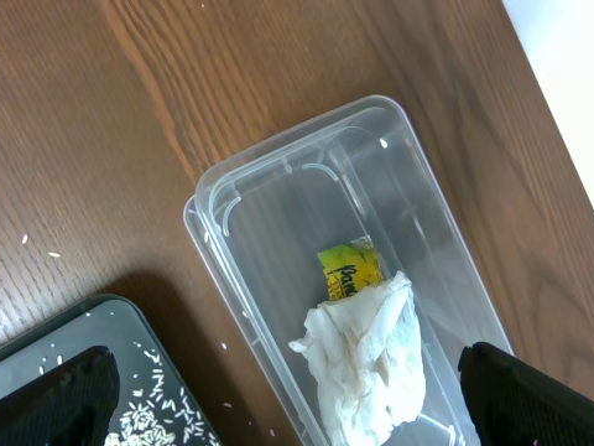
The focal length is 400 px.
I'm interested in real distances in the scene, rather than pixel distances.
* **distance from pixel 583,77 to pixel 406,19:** 17.3cm.
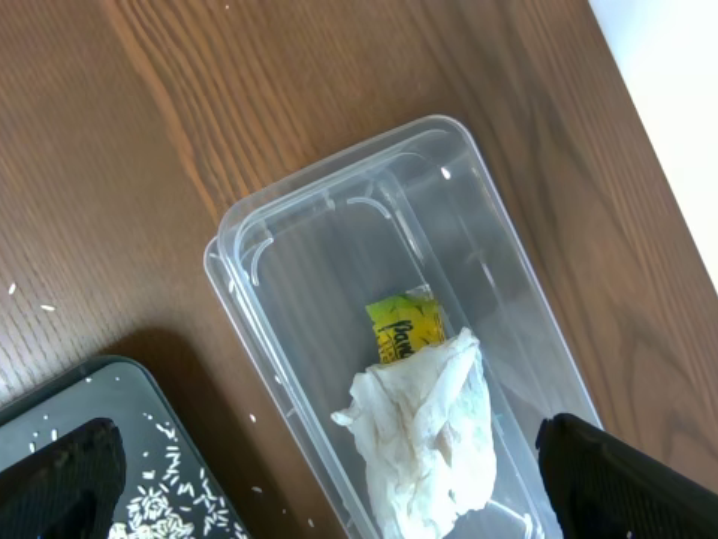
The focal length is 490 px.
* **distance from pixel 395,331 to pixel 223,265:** 11.8cm.
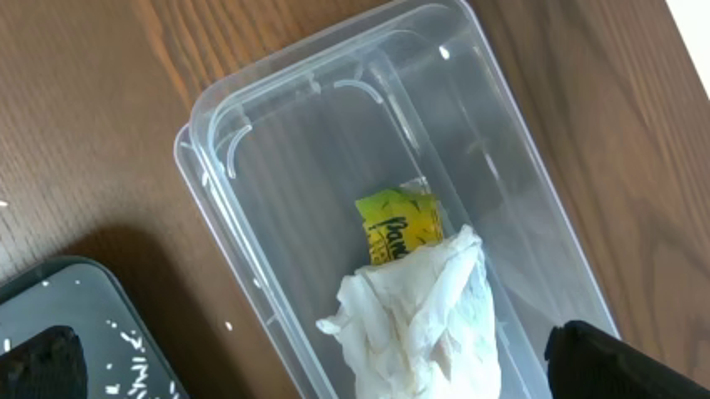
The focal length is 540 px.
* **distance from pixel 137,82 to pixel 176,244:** 9.2cm.
